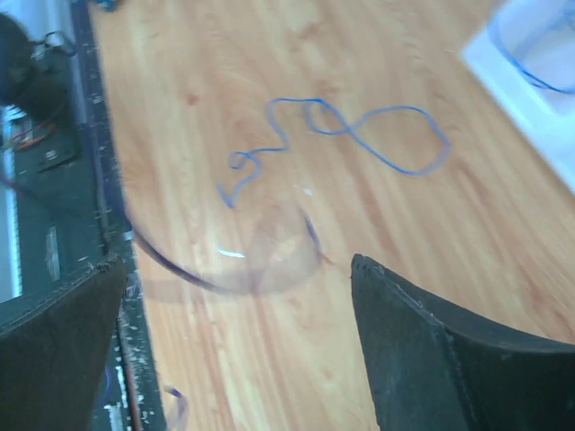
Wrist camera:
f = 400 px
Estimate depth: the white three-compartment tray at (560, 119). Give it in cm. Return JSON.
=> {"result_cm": 32.7}
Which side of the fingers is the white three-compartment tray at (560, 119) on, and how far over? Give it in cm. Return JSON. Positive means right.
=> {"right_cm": 26.6}
